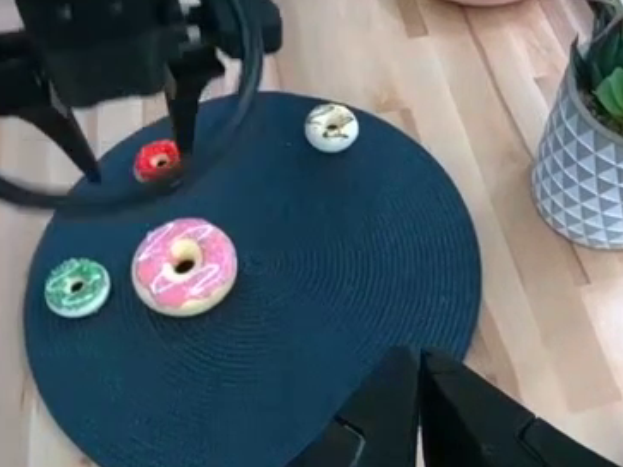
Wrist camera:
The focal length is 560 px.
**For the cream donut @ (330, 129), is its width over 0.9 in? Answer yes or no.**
Yes.

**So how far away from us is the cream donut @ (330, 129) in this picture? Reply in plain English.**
The cream donut @ (330, 129) has a depth from the camera of 0.514 m.

